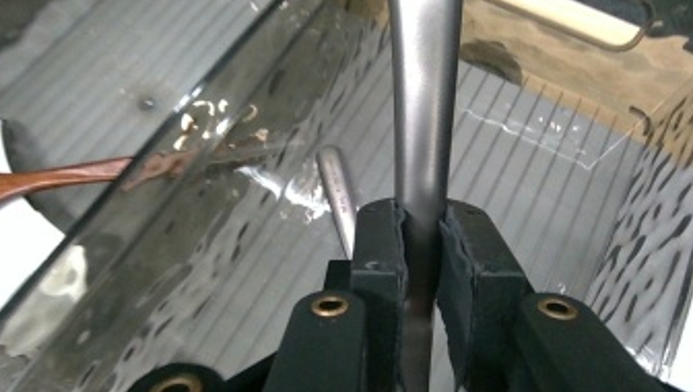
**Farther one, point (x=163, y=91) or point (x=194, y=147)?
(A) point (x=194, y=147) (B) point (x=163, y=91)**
(B)

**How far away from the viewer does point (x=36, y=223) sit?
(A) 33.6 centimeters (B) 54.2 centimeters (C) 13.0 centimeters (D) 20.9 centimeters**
(D)

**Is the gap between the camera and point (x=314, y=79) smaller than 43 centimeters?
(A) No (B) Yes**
(B)

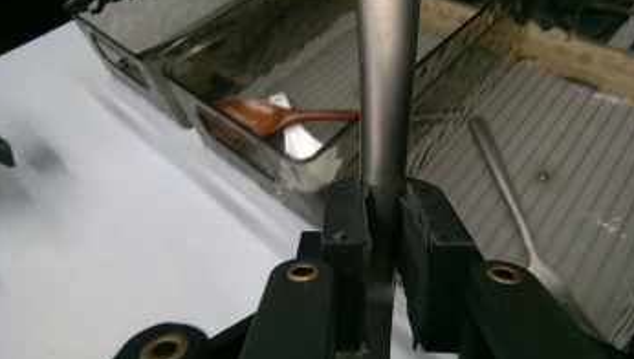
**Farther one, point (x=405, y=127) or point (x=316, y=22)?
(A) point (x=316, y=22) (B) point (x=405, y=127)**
(A)

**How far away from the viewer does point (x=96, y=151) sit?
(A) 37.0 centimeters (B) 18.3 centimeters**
(A)

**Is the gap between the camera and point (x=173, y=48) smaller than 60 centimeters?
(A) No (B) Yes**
(B)

